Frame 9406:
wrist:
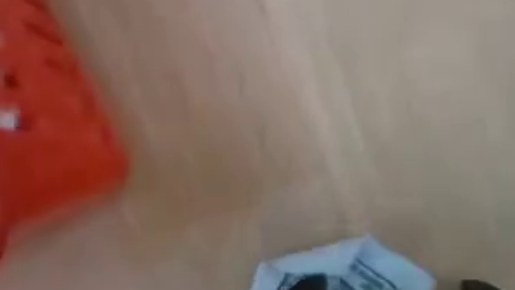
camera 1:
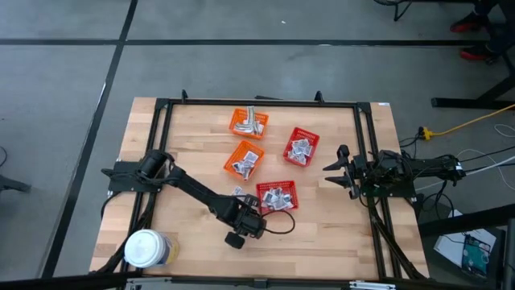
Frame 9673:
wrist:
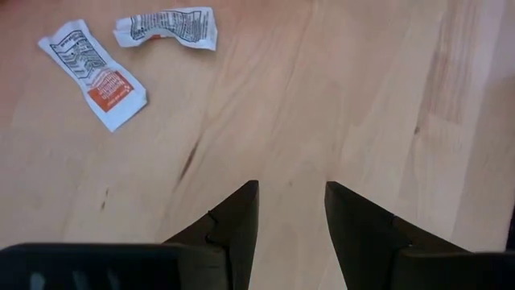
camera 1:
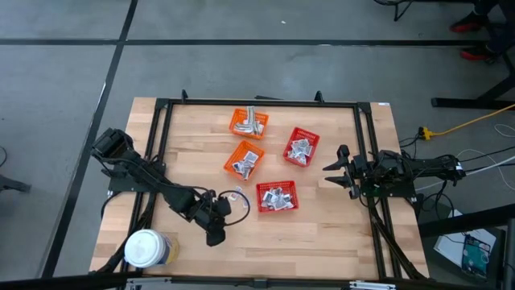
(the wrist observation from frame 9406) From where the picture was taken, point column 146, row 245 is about 118 mm away.
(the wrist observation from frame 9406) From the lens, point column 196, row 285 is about 114 mm away.
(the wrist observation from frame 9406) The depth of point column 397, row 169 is 103 mm.
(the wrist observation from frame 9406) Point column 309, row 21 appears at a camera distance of 110 mm.
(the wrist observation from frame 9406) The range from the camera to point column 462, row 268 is 99 mm.
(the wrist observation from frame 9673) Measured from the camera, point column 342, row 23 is 175 mm away.
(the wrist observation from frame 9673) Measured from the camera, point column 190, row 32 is 152 mm away.
